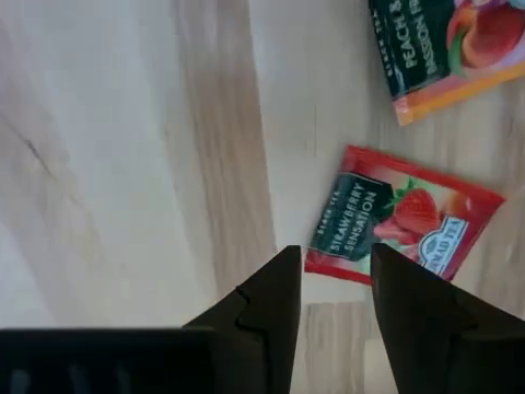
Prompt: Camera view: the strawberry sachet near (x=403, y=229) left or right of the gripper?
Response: right

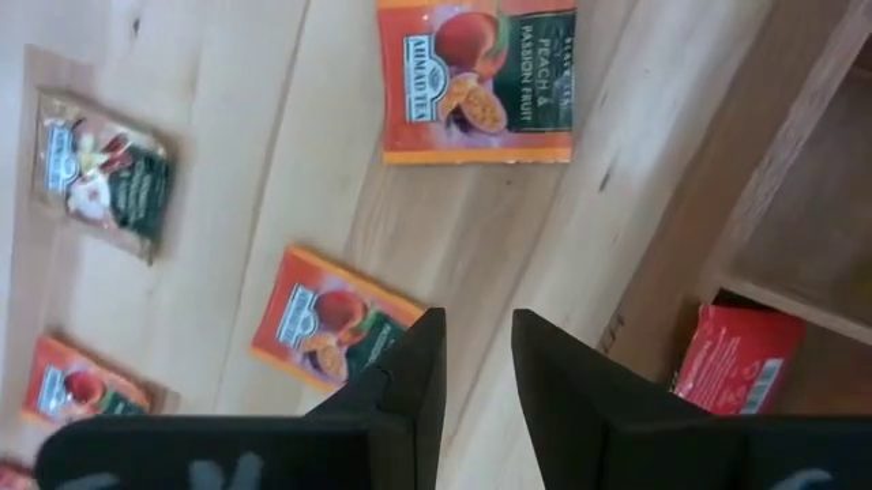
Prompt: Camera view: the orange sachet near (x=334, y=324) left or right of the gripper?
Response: left

